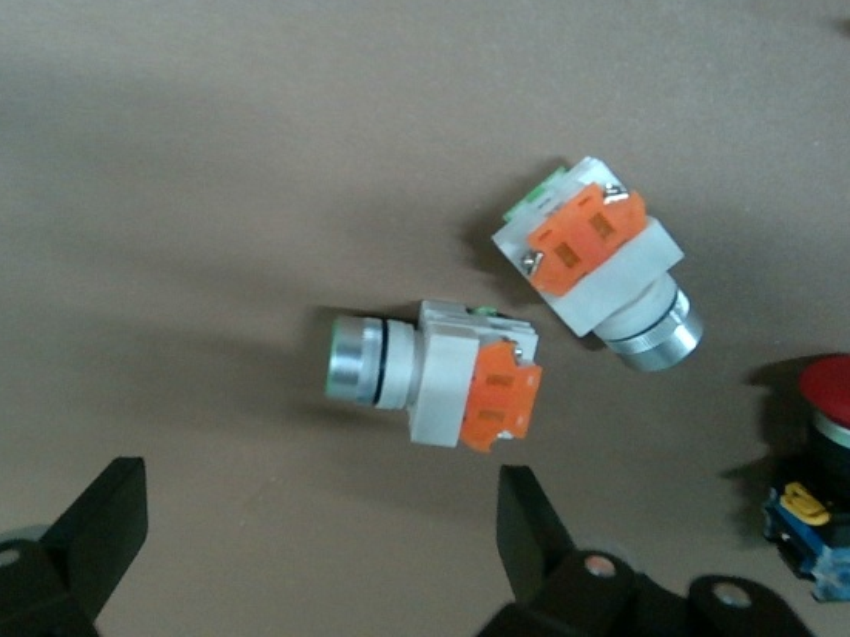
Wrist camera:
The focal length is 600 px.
Work out how much the end effector should move sideways and vertically to point at the red-capped button located at 824,383. Tell me briefly.
Shift 16.2 cm right and 2.3 cm up.
What is the remaining forward travel for the fingers to reach the red-capped button located at 824,383? Tell me briefly.
That'd be 3.3 cm.
